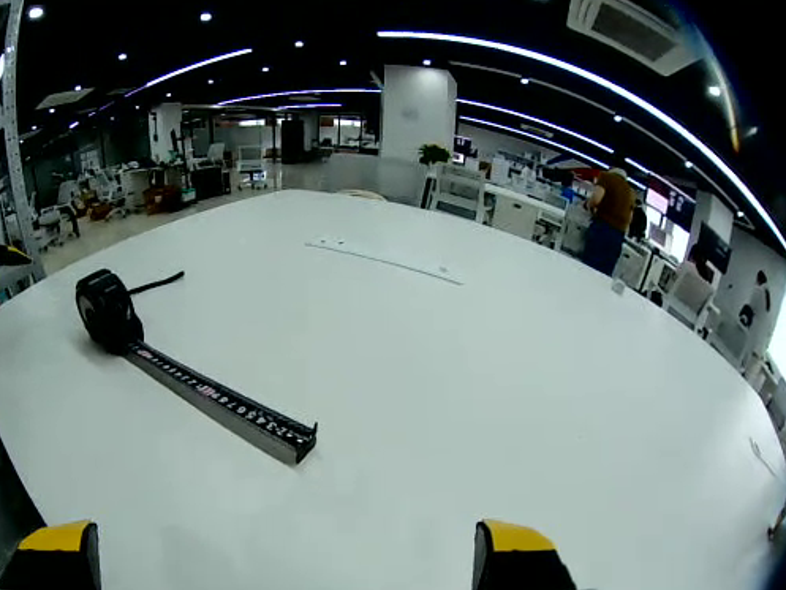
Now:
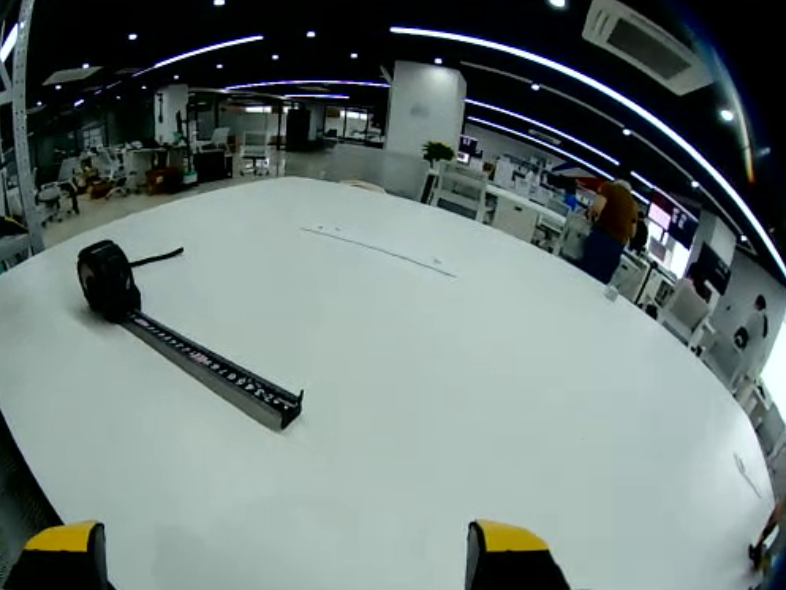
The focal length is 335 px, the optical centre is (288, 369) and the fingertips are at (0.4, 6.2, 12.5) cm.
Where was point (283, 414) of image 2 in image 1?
[298, 449]
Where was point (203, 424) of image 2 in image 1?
[214, 462]
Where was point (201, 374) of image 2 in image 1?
[209, 407]
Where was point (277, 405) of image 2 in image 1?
[290, 439]
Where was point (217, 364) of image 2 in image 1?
[225, 397]
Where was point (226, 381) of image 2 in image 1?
[236, 415]
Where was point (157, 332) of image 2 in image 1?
[161, 364]
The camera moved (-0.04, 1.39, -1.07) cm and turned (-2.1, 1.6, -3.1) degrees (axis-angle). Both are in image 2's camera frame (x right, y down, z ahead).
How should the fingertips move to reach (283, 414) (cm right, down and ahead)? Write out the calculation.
Same point in image 1: (298, 449)
Lens distortion: small
Corrected for the turn = (298, 449) rotated by (2.1, -1.6, 3.1) degrees = (285, 436)
Disparity in y = 436 - 414 = 22 px
Pixels from centre = 436 - 369 = 67 px
Depth = (focal length * move down - pixels from centre * move ahead) / disparity = (335 * 1.39 - 67 * (-1.07)) / 22 = (465.65 - (-71.69)) / 22 = 537.34 / 22 = 24.4 cm
Right of the camera = (x - centre x) * depth / focal length = (283 - 288) * 24.4 / 335 = -0.4 cm
Down from the camera = (y - centre y) * depth / focal length = (414 - 369) * 24.4 / 335 = 3.3 cm
Offset = (right, down, depth) - fingertips = (-0.4, 3.3, 24.4) - (0.4, 6.2, 12.5) = (-0.8, -2.9, 11.9) cm
Is that point where the fingertips would close? no
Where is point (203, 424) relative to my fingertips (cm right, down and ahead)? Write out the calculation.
Same point in image 1: (214, 462)
Lens distortion: too large to triangulate
Estimated depth ~ 24.9 cm
Right of the camera ~ -6.5 cm
Down from the camera ~ 4.2 cm
Offset = (right, down, depth) - fingertips = (-6.5, 4.2, 24.9) - (0.4, 6.2, 12.5) = (-6.9, -2.0, 12.4) cm
Is that point where the fingertips would close? no
